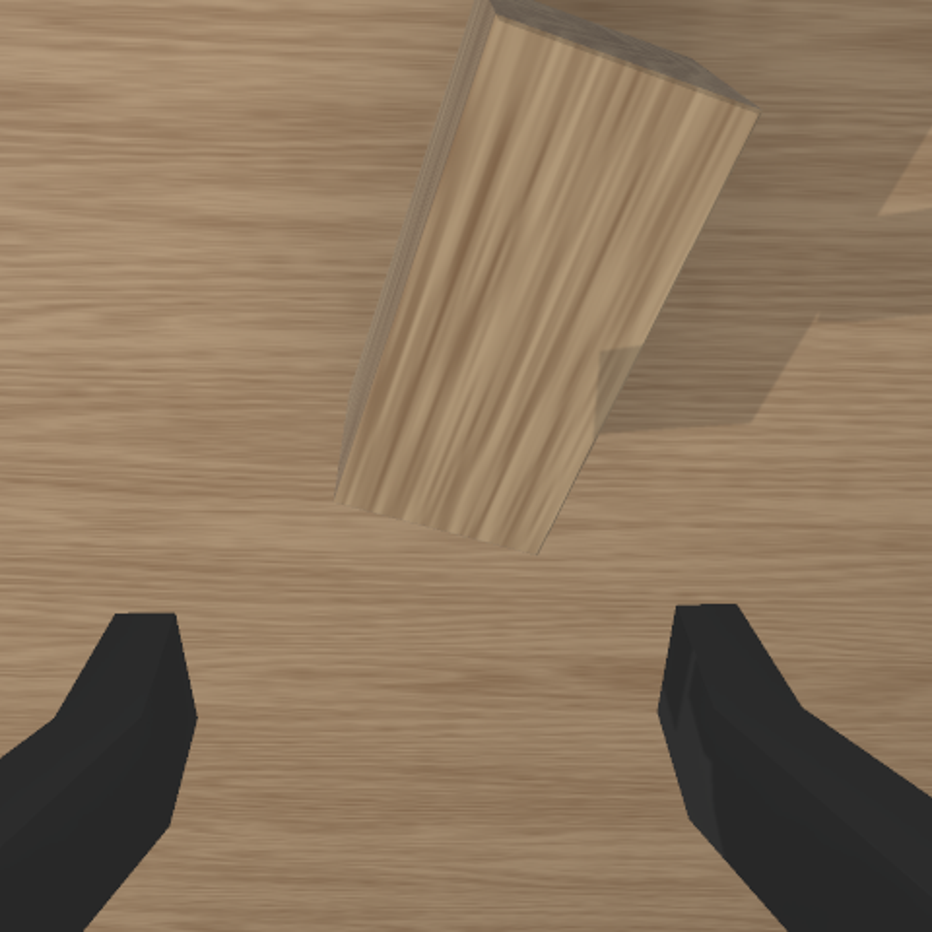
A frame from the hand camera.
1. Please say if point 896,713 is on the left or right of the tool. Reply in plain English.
To grasp point 896,713, the jaws have to slide right.
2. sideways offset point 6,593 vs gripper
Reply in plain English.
I need to move sideways to line up with point 6,593, and the move is 10.8 centimeters left.
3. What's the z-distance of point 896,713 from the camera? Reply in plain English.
Along the camera's viewing axis, point 896,713 is 26.0 centimeters out.
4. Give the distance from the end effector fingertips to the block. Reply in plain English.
The distance separating the block from the fingertips is 6.4 centimeters.
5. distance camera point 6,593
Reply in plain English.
In camera coordinates, point 6,593 has a depth of 23.8 centimeters.
